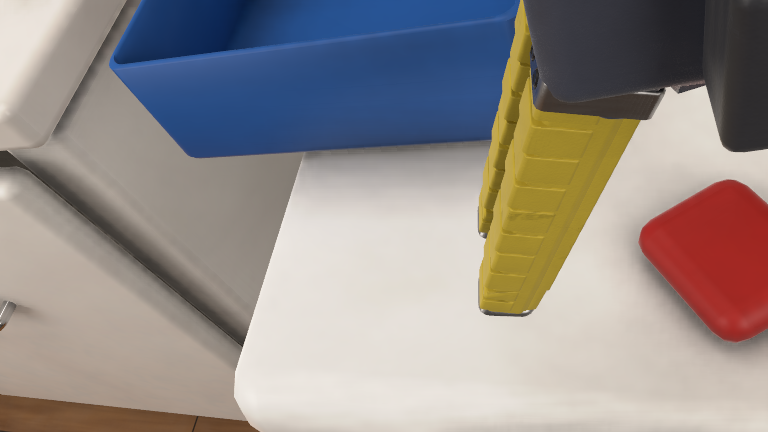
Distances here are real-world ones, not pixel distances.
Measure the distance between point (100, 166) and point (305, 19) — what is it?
0.922ft

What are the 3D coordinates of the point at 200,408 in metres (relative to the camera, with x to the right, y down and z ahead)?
(-0.304, 0.319, 1.138)

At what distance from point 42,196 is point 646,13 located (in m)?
0.618

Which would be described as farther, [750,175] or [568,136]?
[750,175]

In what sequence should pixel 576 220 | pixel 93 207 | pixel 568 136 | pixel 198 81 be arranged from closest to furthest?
1. pixel 568 136
2. pixel 576 220
3. pixel 198 81
4. pixel 93 207

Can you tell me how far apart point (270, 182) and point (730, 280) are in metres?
0.703

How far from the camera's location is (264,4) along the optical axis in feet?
1.572

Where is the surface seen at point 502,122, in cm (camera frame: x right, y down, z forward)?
(3.5, -2.7, 20.0)

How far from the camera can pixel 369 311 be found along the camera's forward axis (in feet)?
1.049

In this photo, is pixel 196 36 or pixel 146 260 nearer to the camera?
pixel 196 36

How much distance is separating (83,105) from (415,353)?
0.443 metres

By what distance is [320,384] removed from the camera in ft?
1.014

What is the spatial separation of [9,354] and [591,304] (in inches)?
41.40

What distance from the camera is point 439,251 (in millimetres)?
326

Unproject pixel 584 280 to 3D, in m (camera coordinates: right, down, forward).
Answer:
(0.086, 0.028, 0.293)

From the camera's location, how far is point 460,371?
289mm

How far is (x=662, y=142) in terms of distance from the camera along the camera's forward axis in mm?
319

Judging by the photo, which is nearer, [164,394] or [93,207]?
[93,207]

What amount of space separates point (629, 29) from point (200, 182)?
683 mm

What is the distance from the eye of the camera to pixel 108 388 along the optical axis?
1143 mm

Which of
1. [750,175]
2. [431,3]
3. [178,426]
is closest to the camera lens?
[750,175]

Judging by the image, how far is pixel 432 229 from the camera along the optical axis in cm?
33.4

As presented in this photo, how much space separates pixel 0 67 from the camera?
545mm
